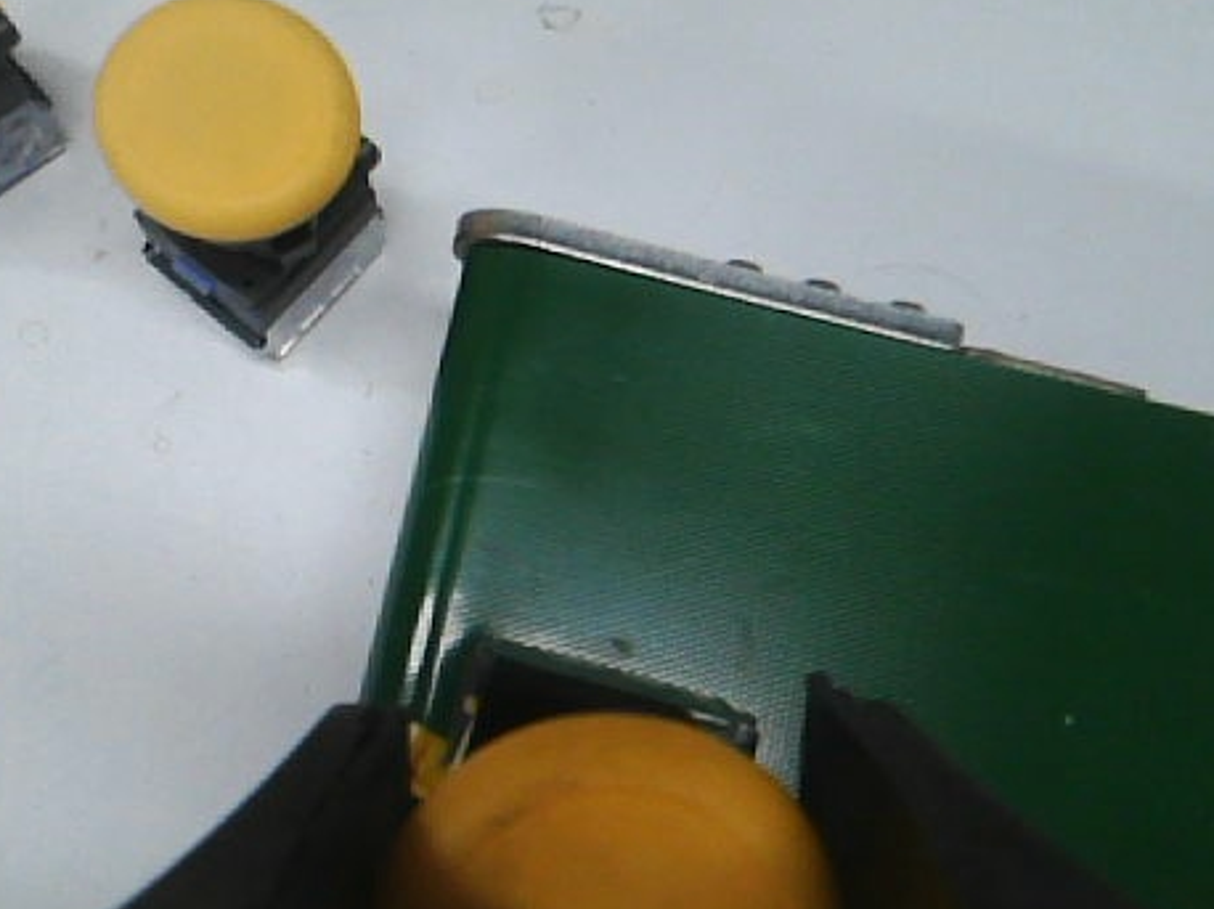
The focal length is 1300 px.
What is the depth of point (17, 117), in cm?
24.6
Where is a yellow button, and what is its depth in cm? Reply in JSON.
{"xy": [223, 112], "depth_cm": 19.8}
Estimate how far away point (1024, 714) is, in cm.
20.7
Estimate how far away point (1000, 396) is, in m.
0.21
